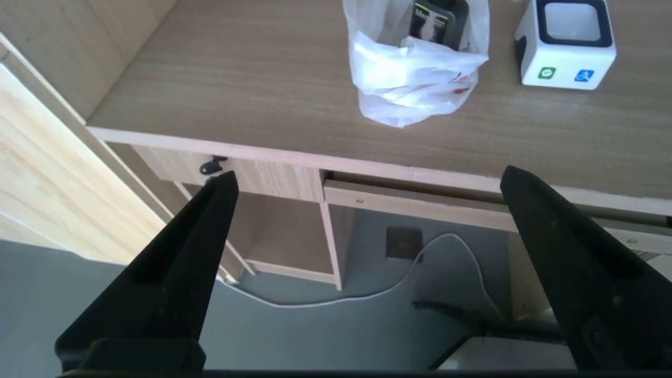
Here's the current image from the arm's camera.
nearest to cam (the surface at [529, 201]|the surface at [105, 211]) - The surface at [529, 201]
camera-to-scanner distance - 382 mm
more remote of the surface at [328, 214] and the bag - The surface at [328, 214]
